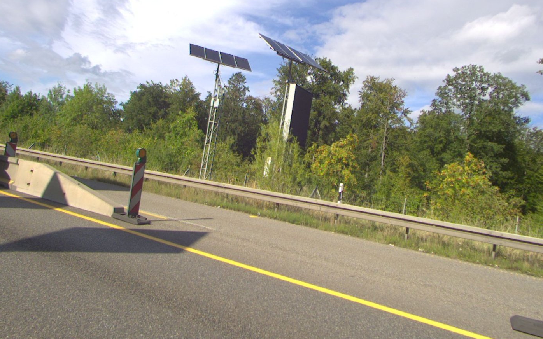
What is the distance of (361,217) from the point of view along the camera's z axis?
1056 cm

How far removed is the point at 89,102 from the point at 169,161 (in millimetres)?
31547

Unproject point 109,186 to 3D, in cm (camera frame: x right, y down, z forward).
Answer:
(-594, 60, 1399)

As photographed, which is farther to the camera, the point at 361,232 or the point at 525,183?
the point at 525,183

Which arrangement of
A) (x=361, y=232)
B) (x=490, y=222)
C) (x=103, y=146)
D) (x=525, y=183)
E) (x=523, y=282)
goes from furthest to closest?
(x=525, y=183)
(x=103, y=146)
(x=490, y=222)
(x=361, y=232)
(x=523, y=282)

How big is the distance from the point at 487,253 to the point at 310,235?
14.2 ft

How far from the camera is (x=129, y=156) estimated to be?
107ft

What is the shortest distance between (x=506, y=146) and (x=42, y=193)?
2920 inches

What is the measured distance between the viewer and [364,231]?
34.9ft

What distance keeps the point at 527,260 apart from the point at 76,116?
54.0m

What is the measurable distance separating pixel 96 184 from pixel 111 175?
6.75ft

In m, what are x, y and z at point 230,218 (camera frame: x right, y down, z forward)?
(-1.13, 1.27, 10.38)

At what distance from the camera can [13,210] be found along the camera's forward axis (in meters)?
7.45

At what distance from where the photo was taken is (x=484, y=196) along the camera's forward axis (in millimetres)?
20300

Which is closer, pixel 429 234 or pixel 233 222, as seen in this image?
pixel 233 222

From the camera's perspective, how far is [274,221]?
1072 centimetres

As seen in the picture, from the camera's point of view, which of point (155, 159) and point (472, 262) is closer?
point (472, 262)

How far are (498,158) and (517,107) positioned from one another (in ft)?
26.4

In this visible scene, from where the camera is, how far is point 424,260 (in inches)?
320

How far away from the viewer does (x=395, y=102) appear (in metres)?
60.1

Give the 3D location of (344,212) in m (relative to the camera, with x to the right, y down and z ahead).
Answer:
(2.03, 1.16, 10.80)

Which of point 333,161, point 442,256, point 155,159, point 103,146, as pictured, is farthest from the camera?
point 103,146

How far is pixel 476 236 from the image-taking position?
9.18 m
